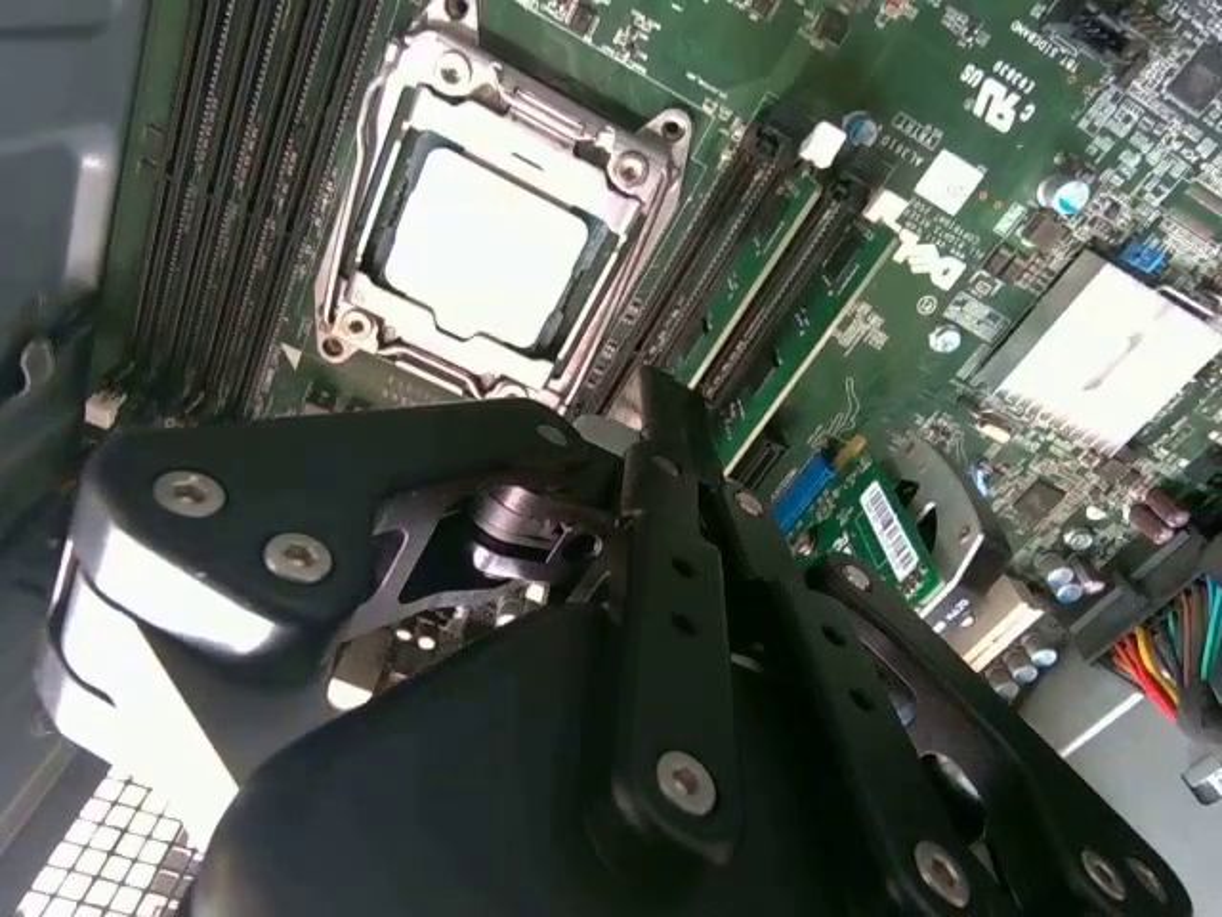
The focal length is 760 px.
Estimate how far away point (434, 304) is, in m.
0.202
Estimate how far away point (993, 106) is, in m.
0.179
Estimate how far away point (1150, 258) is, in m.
0.189
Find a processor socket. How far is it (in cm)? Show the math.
Location: (503, 224)
Edge pixels: (352, 183), (648, 261)
Apparent span = √((648 - 352)² + (261 - 183)²) = 306 px
Physical span ≈ 7.7 cm
Distance from the camera = focal length × physical span / apparent span = 760 × 7.7 / 306 = 19.1 cm
